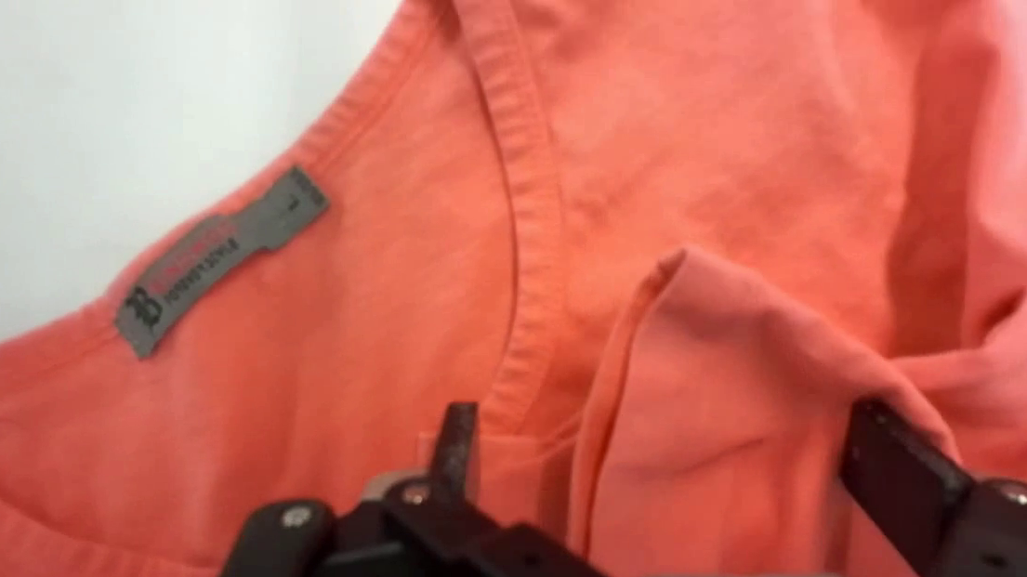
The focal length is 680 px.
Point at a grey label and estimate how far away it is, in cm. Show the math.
Location: (224, 265)
Edges: (121, 333), (310, 178)
Apparent size = √((310 − 121)² + (333 − 178)²) = 244 px
Actual size ≈ 6.3 cm
Depth = focal length × actual size ÷ apparent size = 680 × 6.3 ÷ 244 = 17.6 cm
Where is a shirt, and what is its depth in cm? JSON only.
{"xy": [720, 138], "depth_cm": 17.0}
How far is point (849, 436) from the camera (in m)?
0.158
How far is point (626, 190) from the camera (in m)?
0.172
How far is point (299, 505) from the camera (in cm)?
10.9
